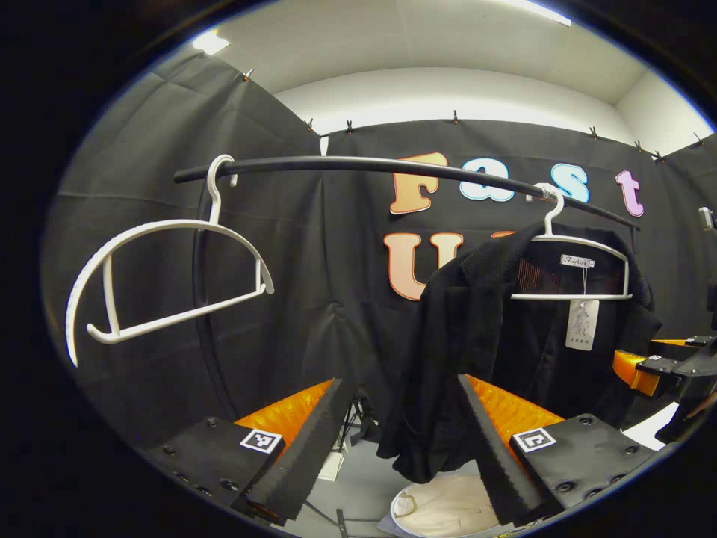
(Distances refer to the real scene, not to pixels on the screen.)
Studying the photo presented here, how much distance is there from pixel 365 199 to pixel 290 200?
35.3 cm

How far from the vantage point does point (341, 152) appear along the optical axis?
1.132m

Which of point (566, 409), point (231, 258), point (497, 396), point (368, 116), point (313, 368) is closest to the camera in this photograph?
point (497, 396)

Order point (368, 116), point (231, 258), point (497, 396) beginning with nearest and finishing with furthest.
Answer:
point (497, 396), point (231, 258), point (368, 116)

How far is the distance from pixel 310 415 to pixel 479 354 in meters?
0.282

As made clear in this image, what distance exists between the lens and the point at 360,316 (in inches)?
41.44

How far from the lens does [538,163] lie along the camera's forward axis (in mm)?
789

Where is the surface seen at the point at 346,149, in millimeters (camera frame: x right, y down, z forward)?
(-86, -712, 1123)

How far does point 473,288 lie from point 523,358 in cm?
14.9

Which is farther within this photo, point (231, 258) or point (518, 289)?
point (231, 258)

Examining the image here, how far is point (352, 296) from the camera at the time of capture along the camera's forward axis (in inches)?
41.47

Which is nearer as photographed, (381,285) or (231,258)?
(231,258)

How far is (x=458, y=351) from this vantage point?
0.329 meters

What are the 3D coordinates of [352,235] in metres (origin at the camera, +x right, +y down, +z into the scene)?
(-0.027, -0.172, 1.058)

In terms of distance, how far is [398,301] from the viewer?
3.323 ft

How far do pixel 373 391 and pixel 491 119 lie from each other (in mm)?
1838

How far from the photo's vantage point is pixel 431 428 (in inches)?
13.77

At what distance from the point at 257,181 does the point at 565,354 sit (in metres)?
0.907

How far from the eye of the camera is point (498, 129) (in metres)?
0.884

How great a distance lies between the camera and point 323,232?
1.086m

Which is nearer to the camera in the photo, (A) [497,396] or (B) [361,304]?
(A) [497,396]

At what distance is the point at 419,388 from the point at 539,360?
0.220 metres

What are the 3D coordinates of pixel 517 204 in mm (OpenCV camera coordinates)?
(654, -316, 803)
